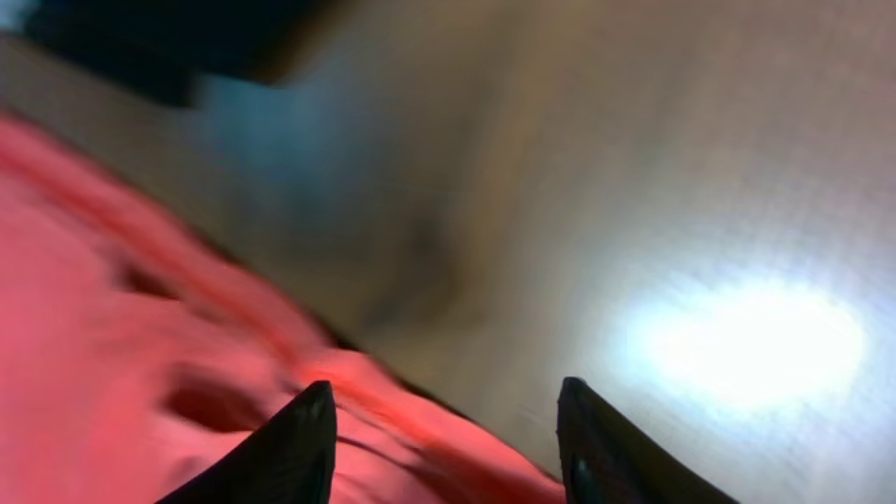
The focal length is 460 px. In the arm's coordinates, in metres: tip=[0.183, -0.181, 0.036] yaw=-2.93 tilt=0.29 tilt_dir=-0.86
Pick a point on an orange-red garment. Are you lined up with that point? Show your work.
Orange-red garment: pixel (160, 352)
Spot straight below the gripper: (467, 331)
Offset right in the picture: about -0.112 m
Offset up in the picture: about -0.015 m
Picture right, in the arm's axes = (cos(yaw), sin(yaw)) = (cos(-2.93), sin(-2.93)) = (-0.978, -0.210)
Picture up, in the arm's axes = (-sin(yaw), cos(yaw)) = (0.210, -0.978)
Move = offset right * picture right + offset up * picture up = -0.112 * (-0.978, -0.210) + (-0.015) * (0.210, -0.978) = (0.106, 0.038) m
Goal = tip + move = (0.183, -0.181) + (0.106, 0.038) = (0.289, -0.143) m
Distance to move = sqrt(0.106^2 + 0.038^2) = 0.113 m
Lined up (within 0.02 m)? 0.113 >= 0.02, so no
